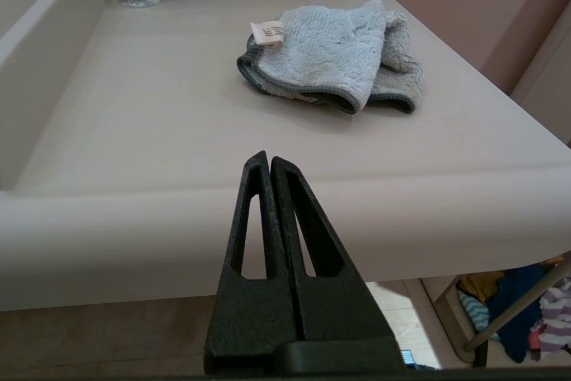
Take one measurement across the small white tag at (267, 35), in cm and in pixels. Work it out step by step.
True span: about 2.4 cm
Edges: (252, 35), (283, 35)
Span in the image = 283 - 252 = 31 px
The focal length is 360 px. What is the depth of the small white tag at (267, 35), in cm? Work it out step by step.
Distance = focal length * true span / span in the image = 360 * 2.4 / 31 = 27.9 cm
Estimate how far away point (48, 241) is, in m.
0.20
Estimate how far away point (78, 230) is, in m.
0.20
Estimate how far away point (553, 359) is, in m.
0.93
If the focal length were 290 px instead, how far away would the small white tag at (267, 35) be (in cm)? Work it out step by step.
Distance = focal length * true span / span in the image = 290 * 2.4 / 31 = 22.5 cm
